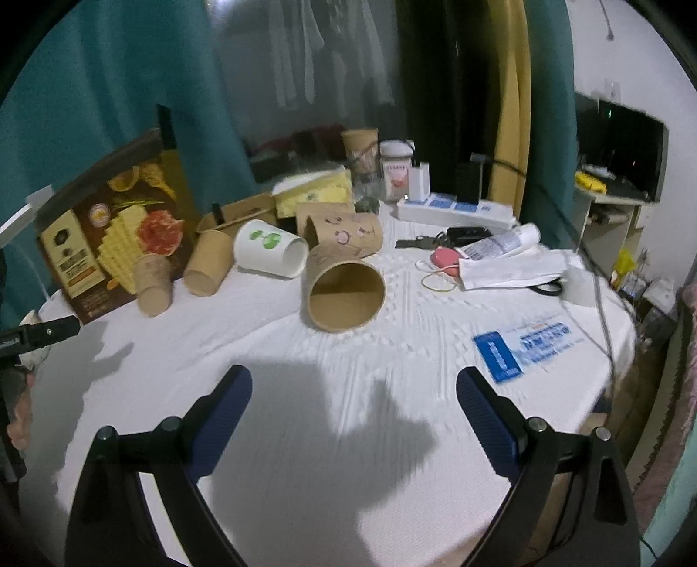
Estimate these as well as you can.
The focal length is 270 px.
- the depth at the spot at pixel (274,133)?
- about 75.6 centimeters
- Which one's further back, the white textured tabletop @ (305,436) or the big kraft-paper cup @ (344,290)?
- the big kraft-paper cup
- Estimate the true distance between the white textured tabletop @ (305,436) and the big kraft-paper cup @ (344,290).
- about 16.5 centimeters
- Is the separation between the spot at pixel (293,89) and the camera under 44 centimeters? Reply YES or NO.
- NO
